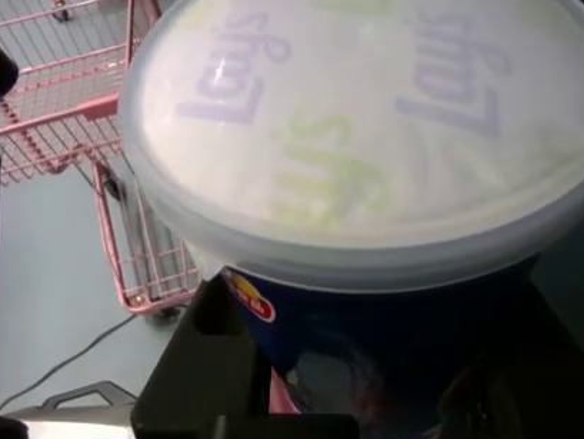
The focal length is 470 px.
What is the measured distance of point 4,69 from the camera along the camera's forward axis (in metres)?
0.466

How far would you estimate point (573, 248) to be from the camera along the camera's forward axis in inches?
10.48

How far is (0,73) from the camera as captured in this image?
461 mm

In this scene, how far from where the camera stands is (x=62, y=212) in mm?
1485

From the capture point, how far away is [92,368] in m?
1.201

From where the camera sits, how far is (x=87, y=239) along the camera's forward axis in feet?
4.646

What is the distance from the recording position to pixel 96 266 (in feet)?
4.441
